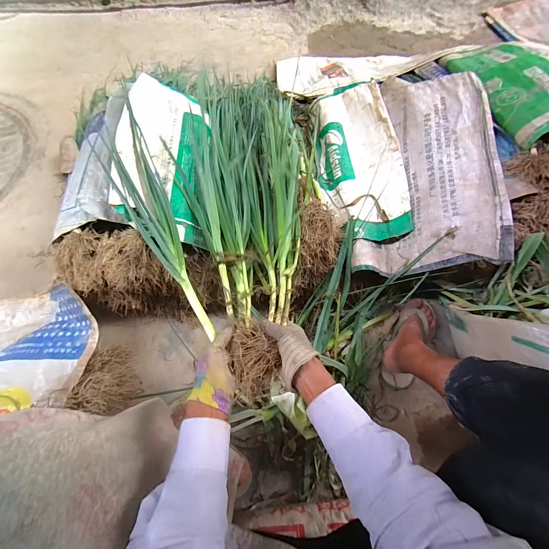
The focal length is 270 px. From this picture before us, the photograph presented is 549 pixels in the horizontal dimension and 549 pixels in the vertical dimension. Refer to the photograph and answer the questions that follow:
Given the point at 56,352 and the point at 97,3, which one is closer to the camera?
the point at 56,352

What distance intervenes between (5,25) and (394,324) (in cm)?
217.3

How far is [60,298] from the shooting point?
720mm

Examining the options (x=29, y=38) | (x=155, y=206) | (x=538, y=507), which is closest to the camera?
(x=538, y=507)

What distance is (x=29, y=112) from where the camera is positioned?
111.2cm

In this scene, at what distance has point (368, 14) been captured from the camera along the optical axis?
146.1cm

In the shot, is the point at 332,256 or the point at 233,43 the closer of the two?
the point at 332,256

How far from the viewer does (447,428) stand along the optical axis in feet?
2.22

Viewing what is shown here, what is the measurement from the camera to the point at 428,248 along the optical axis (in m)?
0.62

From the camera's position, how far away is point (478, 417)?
0.41 meters

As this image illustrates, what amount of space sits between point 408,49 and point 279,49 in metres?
0.63

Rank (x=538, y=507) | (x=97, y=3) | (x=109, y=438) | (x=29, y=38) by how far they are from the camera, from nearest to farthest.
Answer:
(x=538, y=507)
(x=109, y=438)
(x=29, y=38)
(x=97, y=3)

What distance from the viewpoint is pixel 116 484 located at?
13.50 inches

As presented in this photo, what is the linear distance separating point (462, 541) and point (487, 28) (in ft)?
7.13

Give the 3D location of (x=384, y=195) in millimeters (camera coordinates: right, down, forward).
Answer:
(293, -210, 724)

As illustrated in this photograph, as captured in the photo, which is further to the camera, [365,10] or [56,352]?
[365,10]

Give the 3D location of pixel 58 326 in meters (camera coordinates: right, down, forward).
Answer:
(-0.557, 0.134, 0.704)

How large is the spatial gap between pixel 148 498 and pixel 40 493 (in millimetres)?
111

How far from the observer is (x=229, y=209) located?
2.134ft

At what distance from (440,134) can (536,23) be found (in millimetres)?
1597

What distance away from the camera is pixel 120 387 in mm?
675

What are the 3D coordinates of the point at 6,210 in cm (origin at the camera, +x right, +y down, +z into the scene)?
(-91.4, -22.0, 93.1)

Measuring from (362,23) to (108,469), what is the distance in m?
2.04
